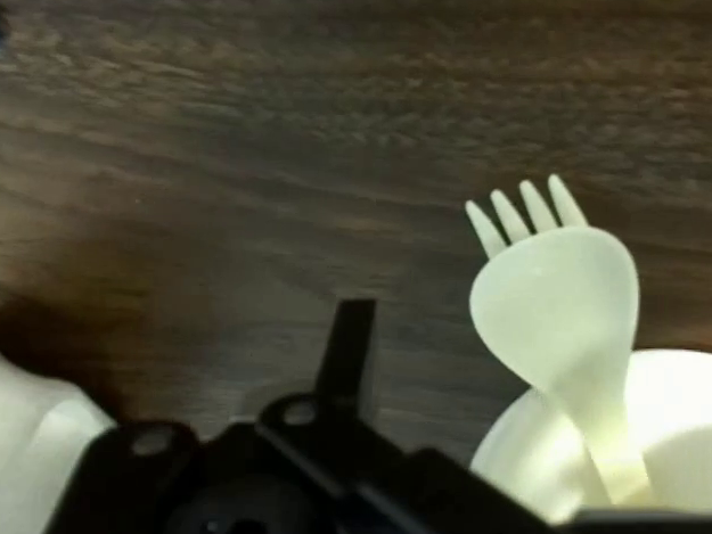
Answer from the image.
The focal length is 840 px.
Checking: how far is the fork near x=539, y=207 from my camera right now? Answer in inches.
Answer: 7.3 in.
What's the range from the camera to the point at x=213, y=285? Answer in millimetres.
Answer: 215 mm.
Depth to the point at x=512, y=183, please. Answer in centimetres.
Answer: 18.4 cm.
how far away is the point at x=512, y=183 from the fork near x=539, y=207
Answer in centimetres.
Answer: 0.8 cm.
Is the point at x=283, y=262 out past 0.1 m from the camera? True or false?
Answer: True.
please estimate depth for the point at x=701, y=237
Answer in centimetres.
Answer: 18.2 cm.
